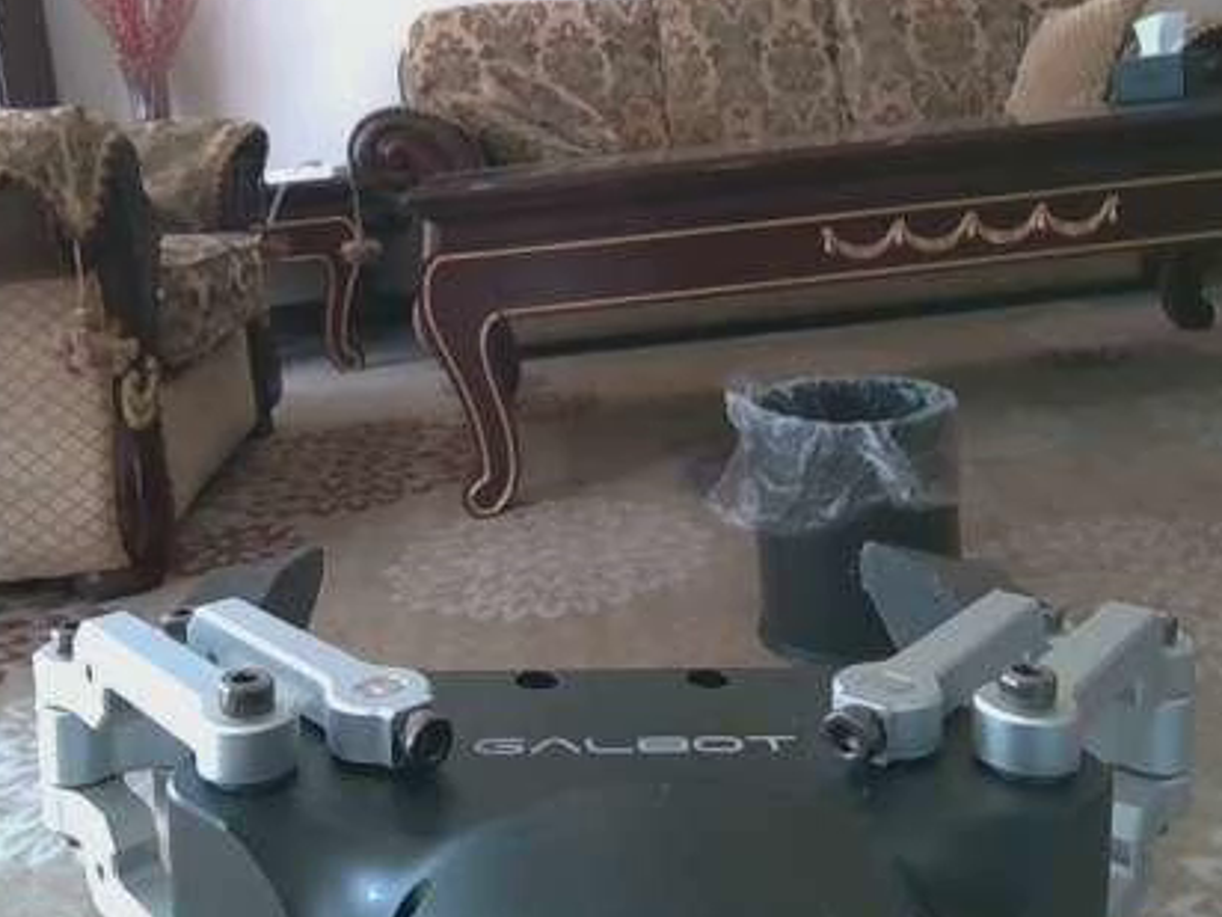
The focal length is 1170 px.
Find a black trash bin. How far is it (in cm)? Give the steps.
Pixel: (843, 464)
Edge pixels: (740, 522), (956, 517)
Span in the image = √((956 - 740)² + (522 - 517)²) = 216 px
Real span ≈ 21.7 cm
Depth = focal length · real span / span in the image = 1170 · 21.7 / 216 = 117.5 cm
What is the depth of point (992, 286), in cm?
278.9
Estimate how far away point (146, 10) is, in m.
3.569
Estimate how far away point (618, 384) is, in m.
2.587
